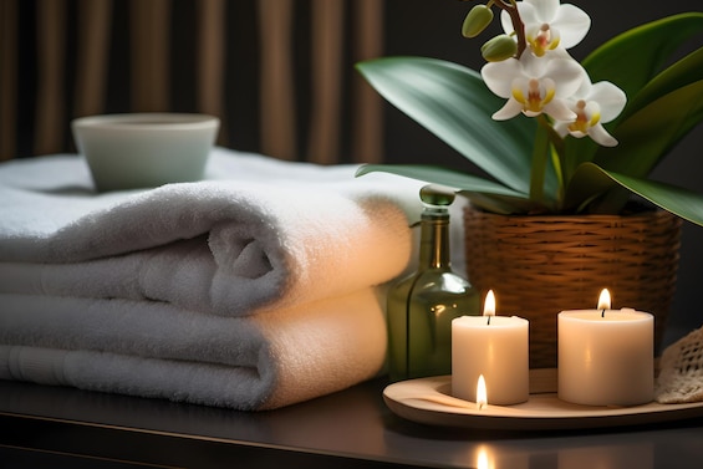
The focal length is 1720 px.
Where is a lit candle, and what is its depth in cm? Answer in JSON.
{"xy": [605, 356], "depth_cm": 113.1}
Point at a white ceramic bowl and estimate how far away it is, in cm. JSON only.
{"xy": [144, 148], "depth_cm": 143.3}
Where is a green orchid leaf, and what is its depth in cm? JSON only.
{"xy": [456, 112], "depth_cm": 128.5}
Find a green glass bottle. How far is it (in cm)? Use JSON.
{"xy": [427, 297], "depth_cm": 120.5}
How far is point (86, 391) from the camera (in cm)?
120.7
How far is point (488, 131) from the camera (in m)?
1.283
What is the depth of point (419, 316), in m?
1.209
